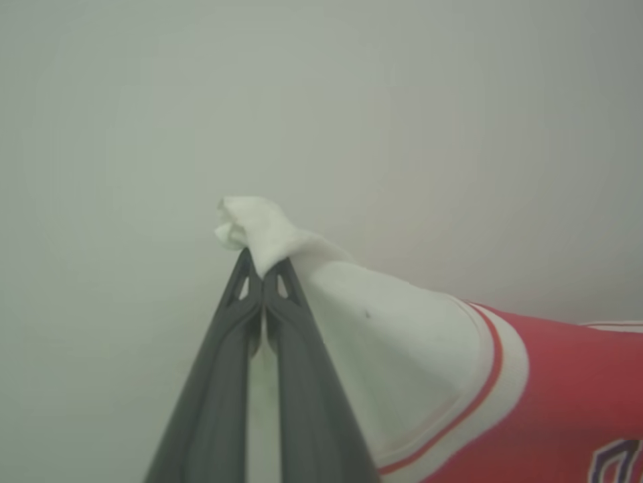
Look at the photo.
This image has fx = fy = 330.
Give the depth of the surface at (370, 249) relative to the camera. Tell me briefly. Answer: About 28.6 cm from the camera.
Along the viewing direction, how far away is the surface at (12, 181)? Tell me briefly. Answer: That's 22.2 cm.
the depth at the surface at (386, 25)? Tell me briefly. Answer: The camera is 26.2 cm from the surface at (386, 25).
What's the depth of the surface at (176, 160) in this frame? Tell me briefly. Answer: It's about 24.0 cm away.
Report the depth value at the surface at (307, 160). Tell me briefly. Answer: I'd estimate 25.7 cm.
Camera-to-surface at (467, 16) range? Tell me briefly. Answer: That's 27.8 cm.
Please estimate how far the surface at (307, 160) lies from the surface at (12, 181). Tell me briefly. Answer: Roughly 23.5 cm.
